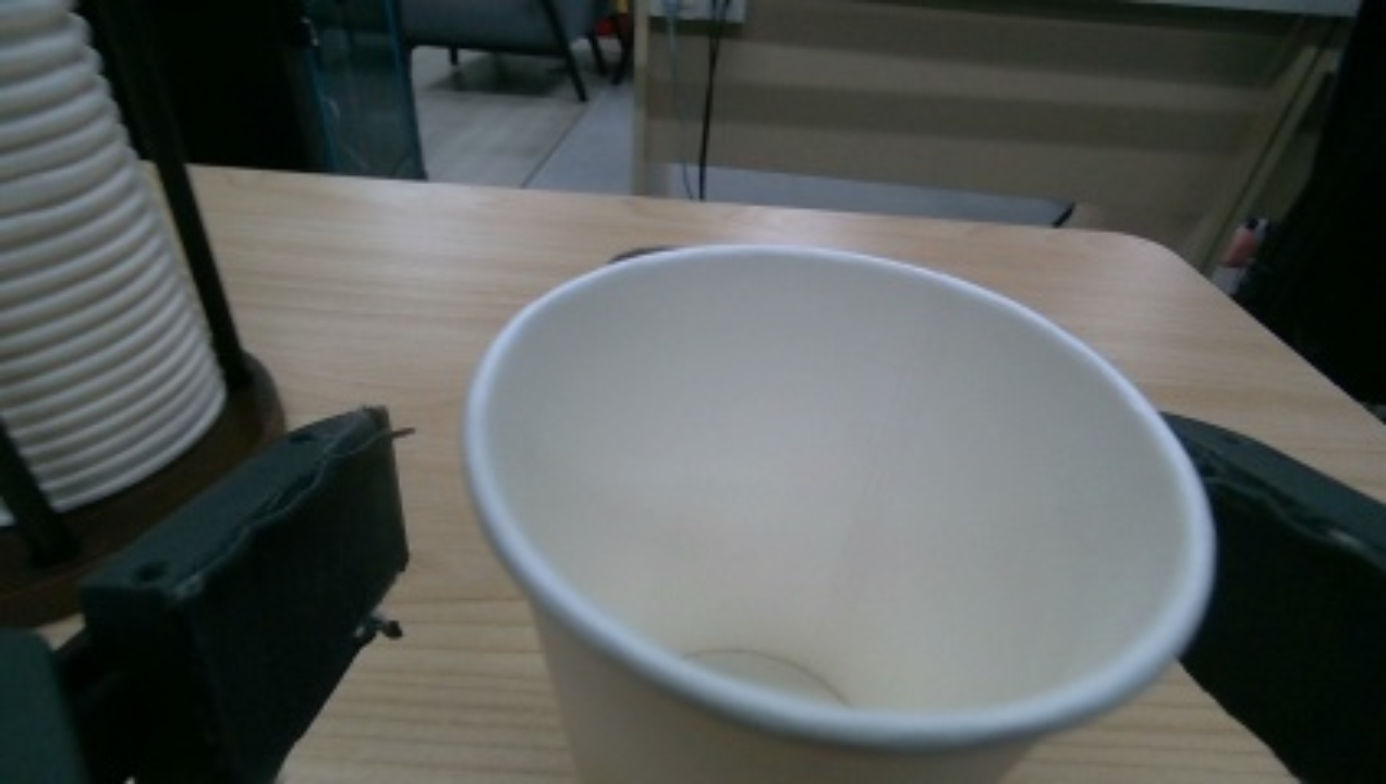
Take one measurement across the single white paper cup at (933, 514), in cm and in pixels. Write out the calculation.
Actual size ~ 6.1 cm
Edges: (478, 514), (1207, 514)
Size in pixels = 1207 - 478 = 729 px
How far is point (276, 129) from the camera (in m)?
1.278
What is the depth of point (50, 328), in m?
0.143
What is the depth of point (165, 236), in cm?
17.0
